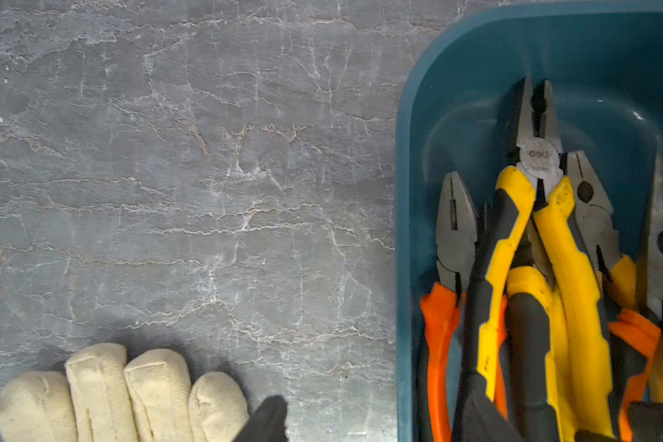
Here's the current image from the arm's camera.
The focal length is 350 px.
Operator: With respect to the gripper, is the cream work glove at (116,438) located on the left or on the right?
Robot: Left for the cream work glove at (116,438).
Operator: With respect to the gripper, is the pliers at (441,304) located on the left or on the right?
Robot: Right for the pliers at (441,304).
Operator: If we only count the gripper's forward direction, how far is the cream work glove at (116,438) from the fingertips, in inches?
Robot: Around 2.2in to go.
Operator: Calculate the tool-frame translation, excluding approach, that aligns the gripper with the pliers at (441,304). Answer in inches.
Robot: Go 1.4in right and 0.9in down.
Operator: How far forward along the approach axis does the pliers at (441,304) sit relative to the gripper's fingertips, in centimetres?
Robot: 6.9cm more.
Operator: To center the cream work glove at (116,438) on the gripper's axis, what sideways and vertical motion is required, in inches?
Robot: You'd move 5.4in left and 3.9in down.
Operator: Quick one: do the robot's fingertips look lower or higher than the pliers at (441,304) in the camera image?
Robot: In the camera image, the robot's fingertips appear lower than the pliers at (441,304).
